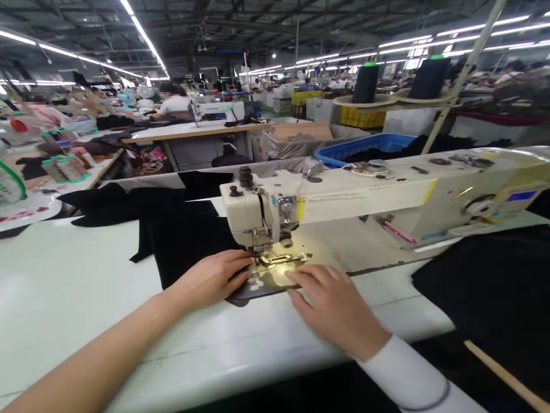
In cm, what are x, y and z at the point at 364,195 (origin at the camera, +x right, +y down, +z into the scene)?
(12.4, -2.2, 31.1)

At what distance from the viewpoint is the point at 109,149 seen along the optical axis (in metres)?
1.265

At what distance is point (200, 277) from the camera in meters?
0.330

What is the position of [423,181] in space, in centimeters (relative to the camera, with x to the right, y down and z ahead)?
(21.2, -4.8, 32.6)

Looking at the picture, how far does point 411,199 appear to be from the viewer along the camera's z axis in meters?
0.344

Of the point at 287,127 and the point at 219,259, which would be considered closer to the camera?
the point at 219,259

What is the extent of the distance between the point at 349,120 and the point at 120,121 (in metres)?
4.401

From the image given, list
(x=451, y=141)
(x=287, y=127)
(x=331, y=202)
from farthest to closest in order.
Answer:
(x=287, y=127) > (x=451, y=141) > (x=331, y=202)

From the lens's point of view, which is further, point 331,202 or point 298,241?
point 298,241

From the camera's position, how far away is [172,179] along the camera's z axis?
3.286ft

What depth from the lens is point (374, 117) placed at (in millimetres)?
4176

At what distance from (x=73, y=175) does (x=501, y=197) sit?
56.71 inches

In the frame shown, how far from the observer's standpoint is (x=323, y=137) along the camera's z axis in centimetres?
170.8

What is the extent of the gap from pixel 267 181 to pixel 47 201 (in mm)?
877

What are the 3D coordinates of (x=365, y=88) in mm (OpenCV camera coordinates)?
(216, -375, 518)

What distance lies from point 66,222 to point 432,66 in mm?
1018

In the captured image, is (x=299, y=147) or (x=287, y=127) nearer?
(x=299, y=147)

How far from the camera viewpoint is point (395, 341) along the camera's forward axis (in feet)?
0.868

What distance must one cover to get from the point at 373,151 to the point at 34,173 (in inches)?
78.91

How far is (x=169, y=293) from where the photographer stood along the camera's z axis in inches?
11.81

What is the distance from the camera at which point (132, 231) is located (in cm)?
49.8

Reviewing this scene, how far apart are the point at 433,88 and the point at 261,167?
2.455 feet

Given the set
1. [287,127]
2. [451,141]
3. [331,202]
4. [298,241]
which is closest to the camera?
[331,202]
